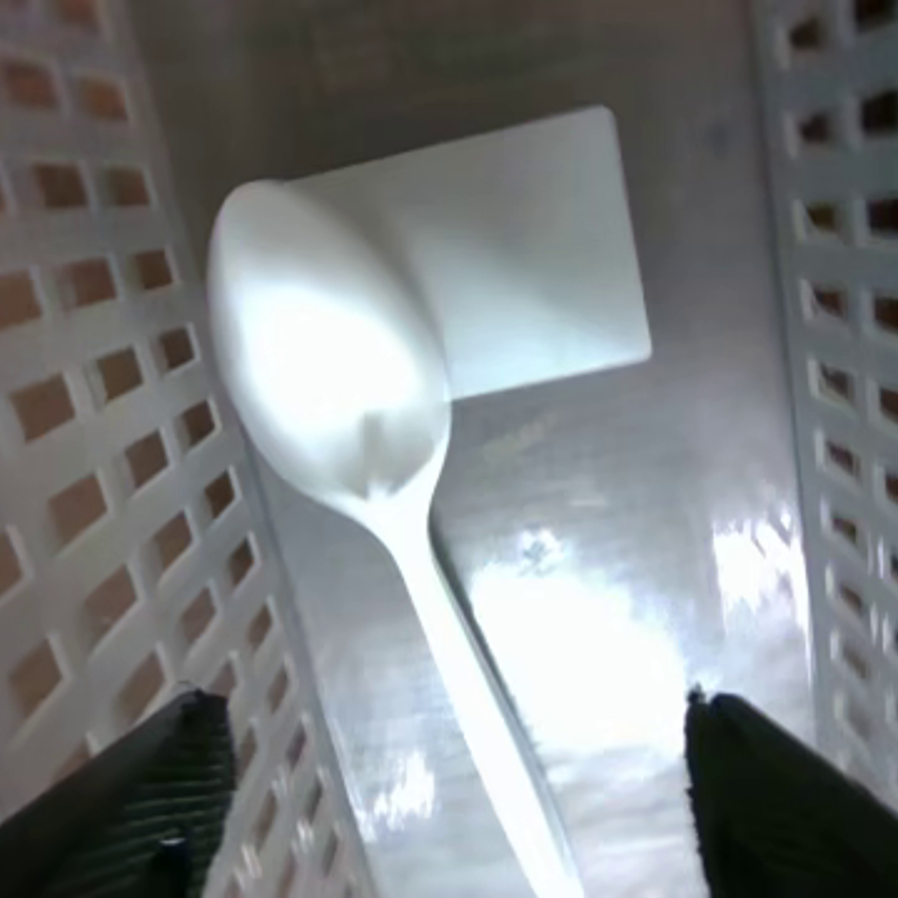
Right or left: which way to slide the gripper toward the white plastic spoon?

Left

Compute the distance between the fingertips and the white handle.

8.7 centimetres

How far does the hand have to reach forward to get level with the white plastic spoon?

6.1 centimetres

